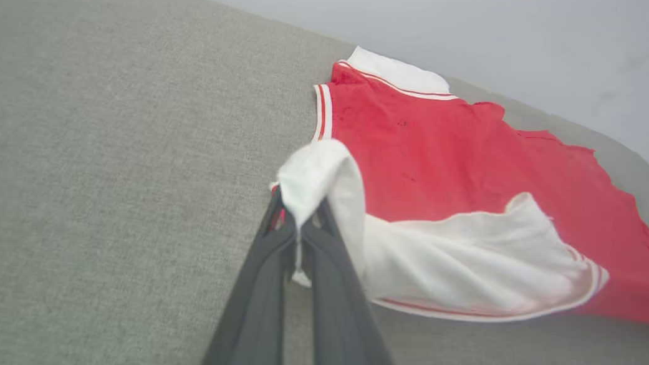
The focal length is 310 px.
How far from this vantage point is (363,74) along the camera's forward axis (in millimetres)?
357

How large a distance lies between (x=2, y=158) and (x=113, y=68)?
0.385 feet

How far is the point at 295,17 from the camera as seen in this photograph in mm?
619

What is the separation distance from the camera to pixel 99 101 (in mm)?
227

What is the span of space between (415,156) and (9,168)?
1.030 ft

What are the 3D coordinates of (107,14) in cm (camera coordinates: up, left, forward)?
(18.4, 23.9, 30.8)

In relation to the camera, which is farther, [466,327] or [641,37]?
[641,37]

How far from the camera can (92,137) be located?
8.14 inches

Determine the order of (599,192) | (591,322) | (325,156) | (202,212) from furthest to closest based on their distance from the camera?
(599,192) > (591,322) > (202,212) > (325,156)

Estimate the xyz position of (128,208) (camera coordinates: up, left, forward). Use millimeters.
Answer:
(-16, 124, 187)

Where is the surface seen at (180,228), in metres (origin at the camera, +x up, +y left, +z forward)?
(-0.029, 0.092, 0.191)

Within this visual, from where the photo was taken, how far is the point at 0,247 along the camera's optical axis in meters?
0.15

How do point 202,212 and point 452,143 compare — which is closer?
point 202,212

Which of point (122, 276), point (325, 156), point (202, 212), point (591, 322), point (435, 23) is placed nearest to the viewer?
point (325, 156)

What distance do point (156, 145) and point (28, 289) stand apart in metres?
0.11

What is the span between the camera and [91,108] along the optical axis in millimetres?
221

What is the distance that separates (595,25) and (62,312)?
935 mm

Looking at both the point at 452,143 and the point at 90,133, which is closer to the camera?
the point at 90,133

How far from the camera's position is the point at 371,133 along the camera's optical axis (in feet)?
0.99

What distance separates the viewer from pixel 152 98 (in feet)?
0.81

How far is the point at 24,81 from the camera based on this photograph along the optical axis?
0.716ft

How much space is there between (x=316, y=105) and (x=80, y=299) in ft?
0.80

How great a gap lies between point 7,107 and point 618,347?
52.3 cm
